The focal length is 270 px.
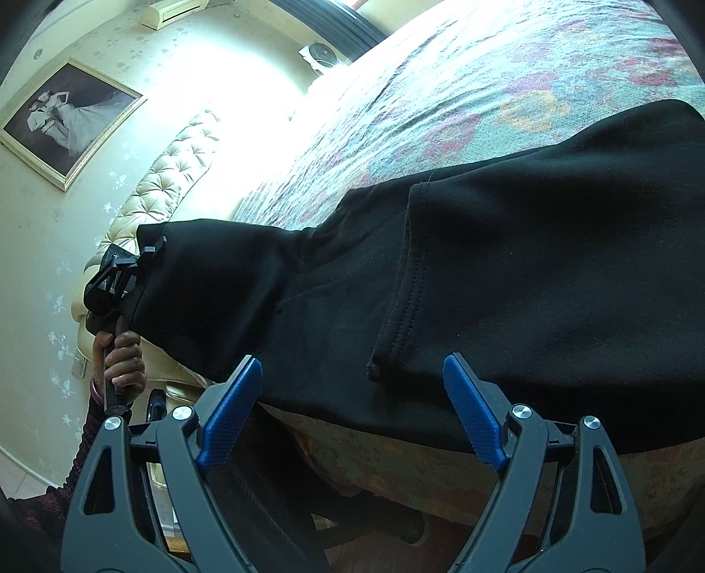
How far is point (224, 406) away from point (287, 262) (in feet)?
0.85

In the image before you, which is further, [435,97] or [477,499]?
[435,97]

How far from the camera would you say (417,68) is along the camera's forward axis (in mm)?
418

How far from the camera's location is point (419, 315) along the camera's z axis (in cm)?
15.7

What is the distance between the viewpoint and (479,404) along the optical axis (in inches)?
3.02

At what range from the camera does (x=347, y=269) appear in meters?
0.25

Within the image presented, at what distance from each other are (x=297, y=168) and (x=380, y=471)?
0.70 metres

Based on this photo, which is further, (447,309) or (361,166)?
(361,166)

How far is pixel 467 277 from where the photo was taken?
0.478ft

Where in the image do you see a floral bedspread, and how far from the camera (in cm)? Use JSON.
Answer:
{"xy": [484, 88], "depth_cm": 23.0}

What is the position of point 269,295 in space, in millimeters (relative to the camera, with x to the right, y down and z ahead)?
(-97, 11, 301)

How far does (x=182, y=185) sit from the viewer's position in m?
1.06

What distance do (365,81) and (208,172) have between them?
0.90 m

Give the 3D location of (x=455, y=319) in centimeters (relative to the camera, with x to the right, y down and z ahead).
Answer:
(5.6, 1.9, 14.2)

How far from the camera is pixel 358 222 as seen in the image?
0.883 feet

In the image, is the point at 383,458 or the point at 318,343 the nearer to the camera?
the point at 383,458

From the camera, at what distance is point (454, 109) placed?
0.26m

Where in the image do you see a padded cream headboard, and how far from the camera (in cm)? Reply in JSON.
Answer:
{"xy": [167, 185], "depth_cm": 101.6}

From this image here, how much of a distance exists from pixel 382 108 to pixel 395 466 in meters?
0.54
